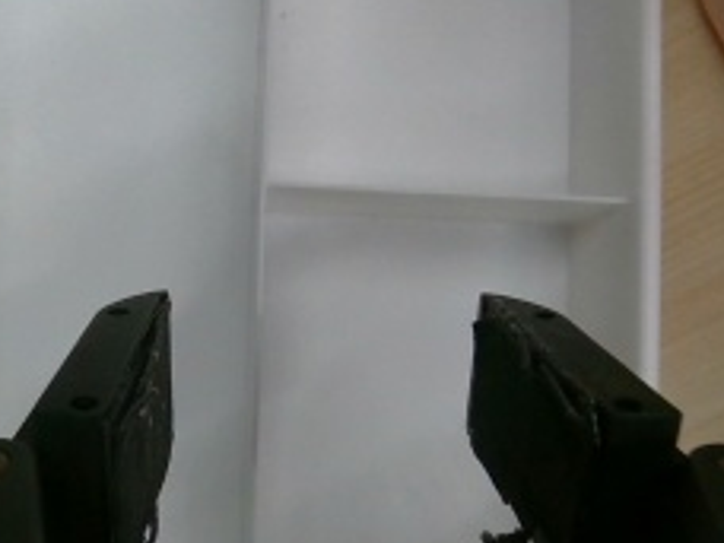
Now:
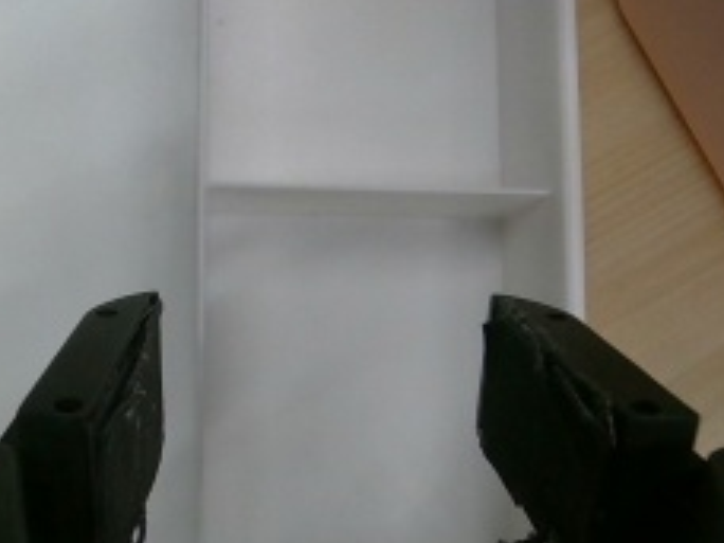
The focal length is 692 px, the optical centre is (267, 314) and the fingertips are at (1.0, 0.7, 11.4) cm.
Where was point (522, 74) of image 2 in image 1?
[597, 75]
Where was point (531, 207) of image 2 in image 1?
[604, 215]
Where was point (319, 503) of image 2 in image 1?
[368, 508]
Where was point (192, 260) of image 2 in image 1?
[250, 257]
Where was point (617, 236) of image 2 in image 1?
[690, 247]
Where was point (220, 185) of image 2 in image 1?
[279, 184]
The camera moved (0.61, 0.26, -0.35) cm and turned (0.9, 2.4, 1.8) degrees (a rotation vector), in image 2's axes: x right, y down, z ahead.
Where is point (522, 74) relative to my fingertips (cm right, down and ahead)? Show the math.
Same point in image 1: (597, 75)
Lens distortion: small
Without the rotation = (597, 75) rotated by (-0.9, -2.4, -1.8) degrees = (553, 82)
Disparity in x = 553 - 522 = 31 px
Pixels from centre = 553 - 267 = 286 px
Depth = (focal length * move right - pixels from centre * move ahead) / disparity = (692 * 0.61 - 286 * (-0.35)) / 31 = (422.12 - (-100.1)) / 31 = 522.22 / 31 = 16.8 cm
Right of the camera = (x - centre x) * depth / focal length = (522 - 267) * 16.8 / 692 = 6.2 cm
Down from the camera = (y - centre y) * depth / focal length = (74 - 314) * 16.8 / 692 = -5.8 cm
Offset = (right, down, depth) - fingertips = (6.2, -5.8, 16.8) - (1.0, 0.7, 11.4) = (5.2, -6.5, 5.4) cm
Is that point where the fingertips would close? no
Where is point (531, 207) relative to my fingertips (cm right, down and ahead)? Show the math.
Same point in image 1: (604, 215)
Lens distortion: small
Without the rotation = (604, 215) rotated by (-0.9, -2.4, -1.8) degrees = (565, 218)
Disparity in x = 565 - 531 = 34 px
Pixels from centre = 565 - 267 = 298 px
Depth = (focal length * move right - pixels from centre * move ahead) / disparity = (692 * 0.61 - 298 * (-0.35)) / 34 = (422.12 - (-104.3)) / 34 = 526.42 / 34 = 15.5 cm
Right of the camera = (x - centre x) * depth / focal length = (531 - 267) * 15.5 / 692 = 5.9 cm
Down from the camera = (y - centre y) * depth / focal length = (207 - 314) * 15.5 / 692 = -2.4 cm
Offset = (right, down, depth) - fingertips = (5.9, -2.4, 15.5) - (1.0, 0.7, 11.4) = (4.9, -3.1, 4.1) cm
Is that point where the fingertips would close? no
